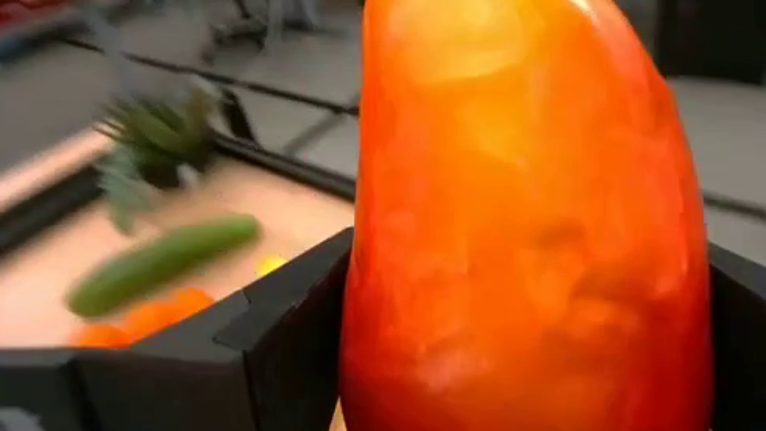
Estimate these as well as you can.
Looking at a transparency of this image from its reverse side, is the green fruit at (x=161, y=258) to the left or right?
right
Project the centers of the green fruit at (x=161, y=258) and the orange-red mango at (x=528, y=309) onto the image's horizontal axis. Which end of the resulting interval, left or right, comes from the green fruit at (x=161, y=258)?
left
